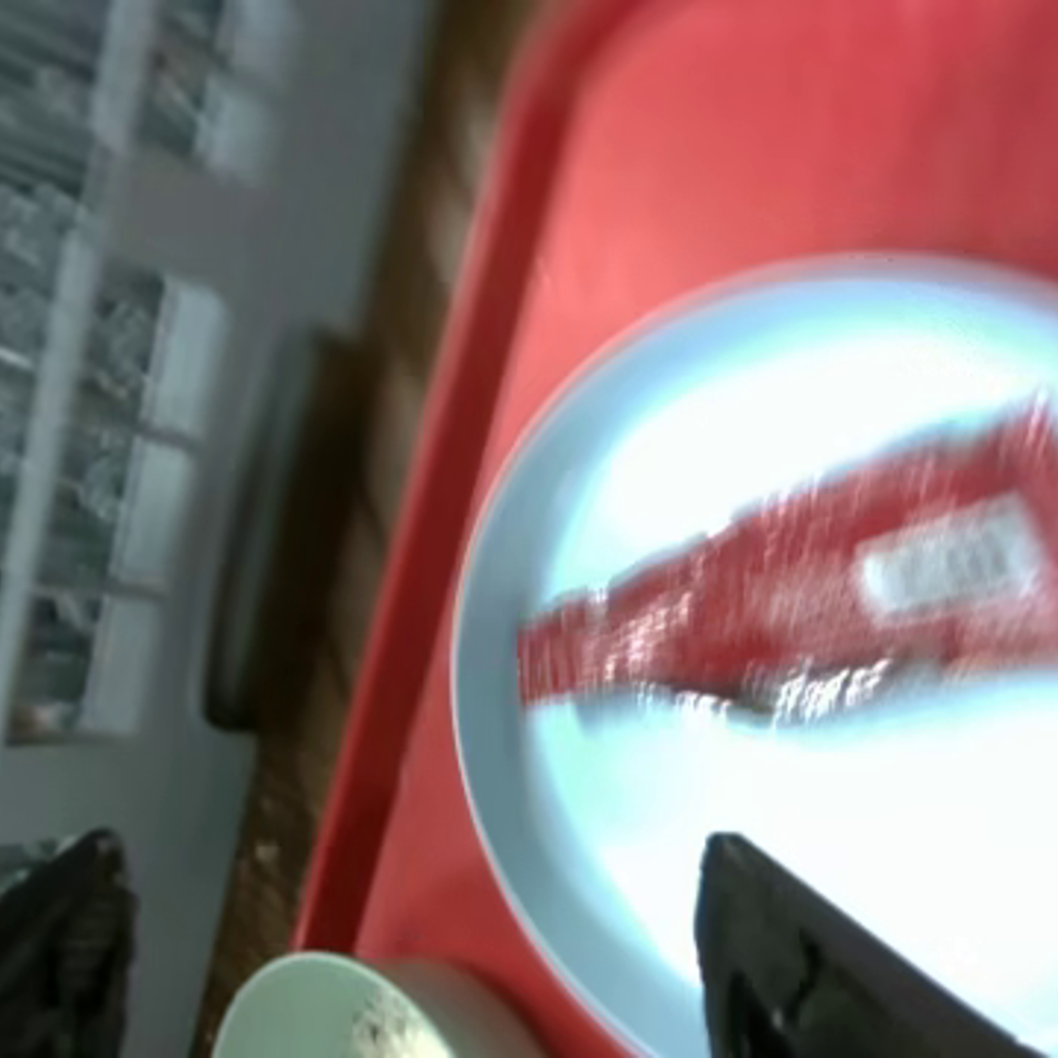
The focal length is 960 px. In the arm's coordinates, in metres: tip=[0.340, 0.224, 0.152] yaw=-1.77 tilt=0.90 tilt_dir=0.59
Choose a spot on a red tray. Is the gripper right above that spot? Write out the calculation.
Red tray: pixel (739, 133)
Where the gripper would land: (886, 772)
Offset right in the picture ≈ -0.026 m
Offset up in the picture ≈ 0.165 m
Picture right, in the arm's axes = (cos(yaw), sin(yaw)) = (cos(-1.77), sin(-1.77)) = (-0.198, -0.980)
Picture up, in the arm's axes = (-sin(yaw), cos(yaw)) = (0.980, -0.198)
Move = offset right × picture right + offset up × picture up = -0.026 × (-0.198, -0.980) + 0.165 × (0.980, -0.198) = (0.167, -0.007) m
Target = tip + move = (0.340, 0.224) + (0.167, -0.007) = (0.507, 0.217) m
Length of the move = √(0.167² + (-0.007)²) = 0.167 m
Lined up (within 0.02 m)? 0.167 ≥ 0.02, so no
